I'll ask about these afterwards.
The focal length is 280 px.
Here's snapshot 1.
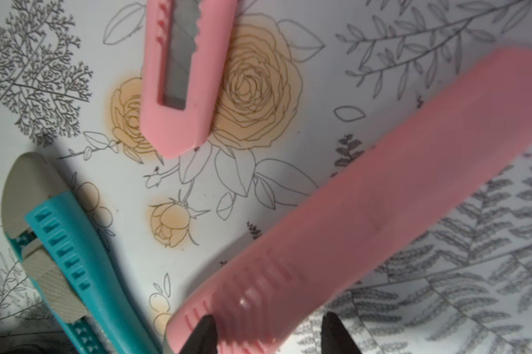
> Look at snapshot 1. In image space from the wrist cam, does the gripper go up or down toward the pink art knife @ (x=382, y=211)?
up
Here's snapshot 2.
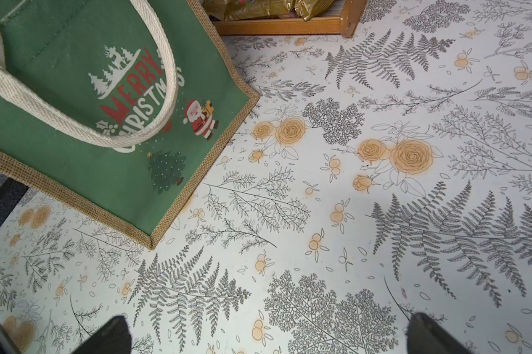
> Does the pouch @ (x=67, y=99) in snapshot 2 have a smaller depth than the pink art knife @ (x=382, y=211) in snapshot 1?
no
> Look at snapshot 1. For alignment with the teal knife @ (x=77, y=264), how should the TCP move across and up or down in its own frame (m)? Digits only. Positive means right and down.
-0.08, -0.01
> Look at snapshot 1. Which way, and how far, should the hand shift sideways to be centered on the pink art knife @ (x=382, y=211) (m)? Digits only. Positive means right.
0.03
